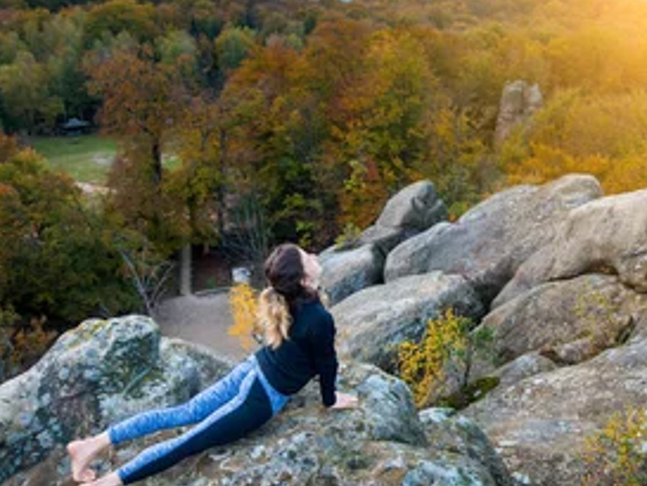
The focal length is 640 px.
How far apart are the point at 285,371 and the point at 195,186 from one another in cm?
3709

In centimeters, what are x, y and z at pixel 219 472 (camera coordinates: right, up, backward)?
(-85, -200, -588)

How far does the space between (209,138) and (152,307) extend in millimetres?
11124

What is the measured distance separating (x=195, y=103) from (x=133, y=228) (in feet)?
28.4

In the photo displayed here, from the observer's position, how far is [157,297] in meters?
40.7

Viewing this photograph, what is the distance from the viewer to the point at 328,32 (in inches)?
1889

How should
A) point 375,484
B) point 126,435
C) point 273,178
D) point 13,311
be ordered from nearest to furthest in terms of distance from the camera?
point 375,484
point 126,435
point 13,311
point 273,178

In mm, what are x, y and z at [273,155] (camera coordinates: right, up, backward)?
(-3015, 5953, -44692)

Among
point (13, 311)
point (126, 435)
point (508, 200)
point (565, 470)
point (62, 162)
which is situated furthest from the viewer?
point (62, 162)

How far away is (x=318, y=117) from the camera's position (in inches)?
1745

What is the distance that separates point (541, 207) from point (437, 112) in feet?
77.5

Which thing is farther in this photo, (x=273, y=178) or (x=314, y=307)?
(x=273, y=178)

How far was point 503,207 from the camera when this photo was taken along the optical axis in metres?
21.9

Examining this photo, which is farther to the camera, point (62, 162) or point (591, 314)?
point (62, 162)

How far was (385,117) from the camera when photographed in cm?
4147

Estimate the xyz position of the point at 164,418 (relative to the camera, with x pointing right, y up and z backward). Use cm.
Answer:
(-147, -170, -663)

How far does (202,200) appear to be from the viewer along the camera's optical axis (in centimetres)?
4371

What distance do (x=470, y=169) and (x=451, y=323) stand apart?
28.9 m

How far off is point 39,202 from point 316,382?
36758 millimetres

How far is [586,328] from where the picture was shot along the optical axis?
13.8m

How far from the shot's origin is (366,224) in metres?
39.8

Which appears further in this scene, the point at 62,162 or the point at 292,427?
the point at 62,162

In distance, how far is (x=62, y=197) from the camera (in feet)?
133
